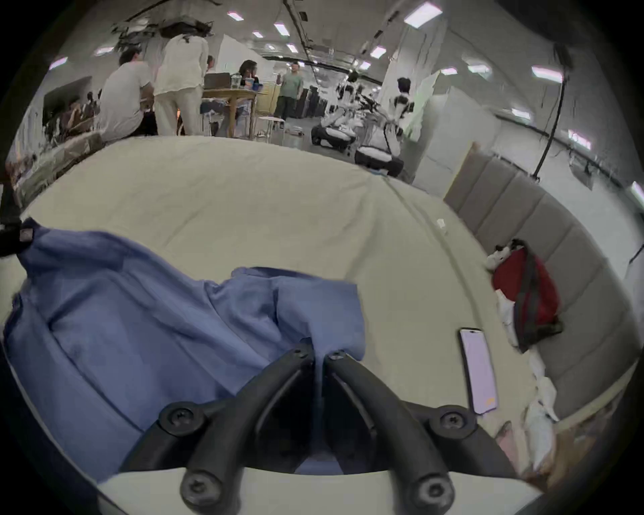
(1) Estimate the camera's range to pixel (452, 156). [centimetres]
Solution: 213.0 centimetres
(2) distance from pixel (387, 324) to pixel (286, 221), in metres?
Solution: 0.238 metres
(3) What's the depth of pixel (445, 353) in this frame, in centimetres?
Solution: 22.4 centimetres
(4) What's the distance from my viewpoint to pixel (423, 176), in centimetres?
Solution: 248.5 centimetres
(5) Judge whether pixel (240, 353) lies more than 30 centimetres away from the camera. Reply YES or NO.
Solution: NO
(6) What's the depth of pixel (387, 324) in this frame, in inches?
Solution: 9.4 inches
